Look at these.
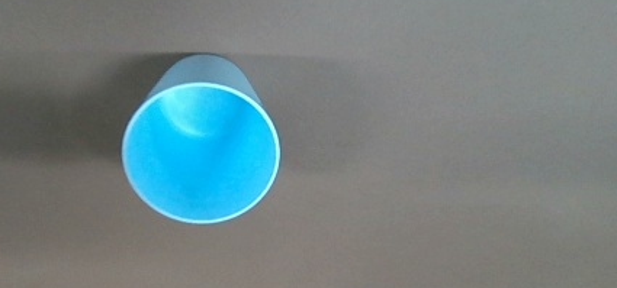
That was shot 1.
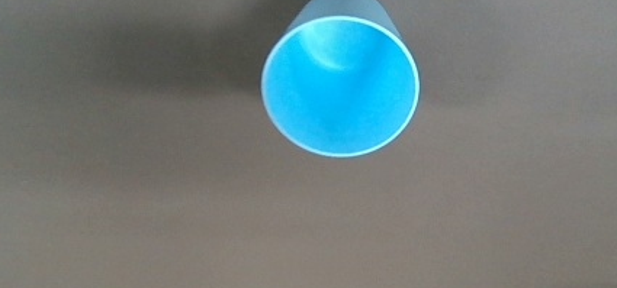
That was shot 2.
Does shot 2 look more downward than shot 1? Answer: Yes.
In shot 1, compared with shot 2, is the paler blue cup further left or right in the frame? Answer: Left.
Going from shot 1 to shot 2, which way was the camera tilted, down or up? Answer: Down.
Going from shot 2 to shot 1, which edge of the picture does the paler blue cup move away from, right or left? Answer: Right.
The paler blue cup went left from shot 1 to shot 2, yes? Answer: No.
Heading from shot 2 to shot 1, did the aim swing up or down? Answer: Up.
